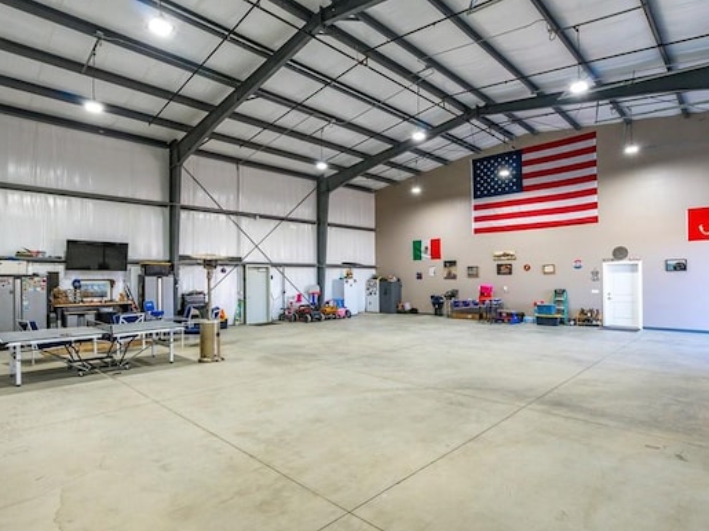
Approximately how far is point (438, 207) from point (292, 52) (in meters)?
9.14

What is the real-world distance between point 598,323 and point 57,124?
15015mm

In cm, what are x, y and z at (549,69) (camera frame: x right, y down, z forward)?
(423, -422, 852)

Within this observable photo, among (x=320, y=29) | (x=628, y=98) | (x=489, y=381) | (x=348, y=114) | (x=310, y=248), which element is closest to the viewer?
(x=489, y=381)

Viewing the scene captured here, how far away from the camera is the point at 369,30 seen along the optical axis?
754cm

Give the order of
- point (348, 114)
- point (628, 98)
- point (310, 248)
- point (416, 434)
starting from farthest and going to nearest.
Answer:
point (310, 248) > point (348, 114) > point (628, 98) > point (416, 434)

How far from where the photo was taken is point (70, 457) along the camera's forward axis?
3.38 metres

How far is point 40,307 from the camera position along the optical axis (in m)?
9.02

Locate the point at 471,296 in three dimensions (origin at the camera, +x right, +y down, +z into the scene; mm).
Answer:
(4261, 1132, 14271)

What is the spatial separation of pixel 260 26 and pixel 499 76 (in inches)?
207

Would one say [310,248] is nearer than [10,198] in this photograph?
No

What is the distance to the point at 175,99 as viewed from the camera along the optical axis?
30.8 feet

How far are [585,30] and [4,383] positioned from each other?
1089 cm

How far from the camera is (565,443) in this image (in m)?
3.43

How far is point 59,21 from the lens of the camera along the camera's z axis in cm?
666

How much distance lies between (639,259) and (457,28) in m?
7.98

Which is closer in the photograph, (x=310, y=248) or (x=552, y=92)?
(x=552, y=92)

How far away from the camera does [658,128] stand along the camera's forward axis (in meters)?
10.3

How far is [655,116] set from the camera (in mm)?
10308

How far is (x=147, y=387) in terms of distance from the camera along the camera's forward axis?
5.56m

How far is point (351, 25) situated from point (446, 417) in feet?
22.5

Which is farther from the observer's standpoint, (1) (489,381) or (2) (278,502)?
(1) (489,381)

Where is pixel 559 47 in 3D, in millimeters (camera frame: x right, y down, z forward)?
(3988, -4221, 7659)
